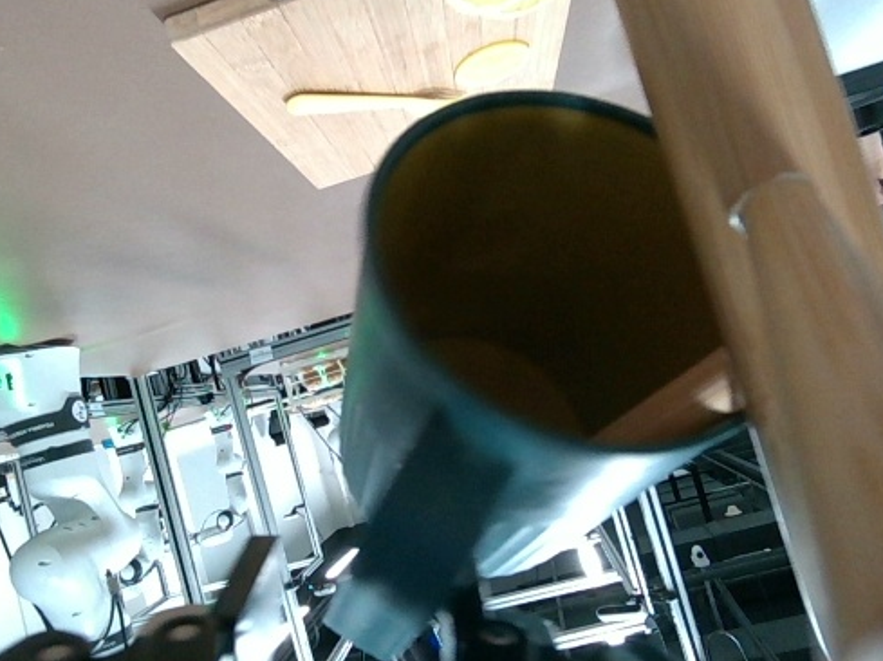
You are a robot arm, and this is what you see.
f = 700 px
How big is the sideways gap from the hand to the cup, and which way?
Right: 1.7 inches.
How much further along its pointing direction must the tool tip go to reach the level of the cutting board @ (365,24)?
~10.8 inches.
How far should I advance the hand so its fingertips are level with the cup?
~0.9 inches.
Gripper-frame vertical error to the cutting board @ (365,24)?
Up: 9.0 inches.
